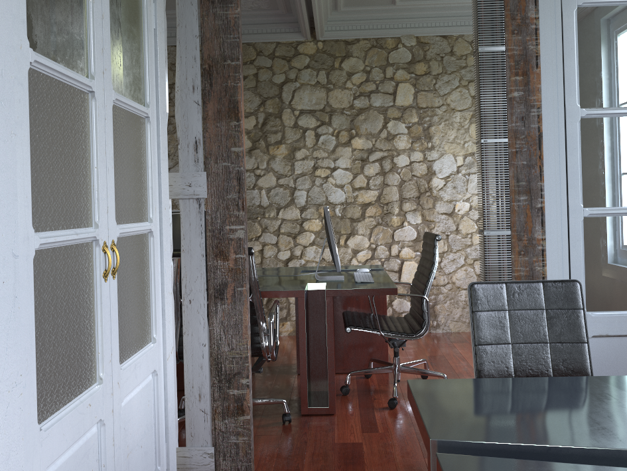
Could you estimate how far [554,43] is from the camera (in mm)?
2494

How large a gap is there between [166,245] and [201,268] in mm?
374

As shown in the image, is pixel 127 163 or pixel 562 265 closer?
pixel 127 163

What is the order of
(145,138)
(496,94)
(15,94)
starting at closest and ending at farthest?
(15,94) < (145,138) < (496,94)

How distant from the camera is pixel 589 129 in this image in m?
2.52

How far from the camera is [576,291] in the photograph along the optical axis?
2.23 m

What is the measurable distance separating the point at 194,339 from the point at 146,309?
578 mm

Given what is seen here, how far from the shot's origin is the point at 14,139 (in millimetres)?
1254

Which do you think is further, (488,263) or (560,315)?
(488,263)

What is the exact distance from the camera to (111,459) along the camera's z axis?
180 centimetres

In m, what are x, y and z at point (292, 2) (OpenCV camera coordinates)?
(-0.18, -2.00, 4.96)

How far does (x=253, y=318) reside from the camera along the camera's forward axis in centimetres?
315

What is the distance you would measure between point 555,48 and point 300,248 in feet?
11.2

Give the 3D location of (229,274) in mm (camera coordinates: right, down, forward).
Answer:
(-380, 177, 2693)

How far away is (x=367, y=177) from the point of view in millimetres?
5504

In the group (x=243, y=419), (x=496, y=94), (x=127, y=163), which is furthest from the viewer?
(x=243, y=419)

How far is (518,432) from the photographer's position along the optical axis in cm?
146

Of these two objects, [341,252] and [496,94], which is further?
[341,252]

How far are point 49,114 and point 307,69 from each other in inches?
167

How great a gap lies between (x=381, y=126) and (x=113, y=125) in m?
3.87

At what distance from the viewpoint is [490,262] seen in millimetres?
2548

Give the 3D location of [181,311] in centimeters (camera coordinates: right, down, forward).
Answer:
(-70, 40, 314)

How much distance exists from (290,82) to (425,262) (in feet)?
8.15
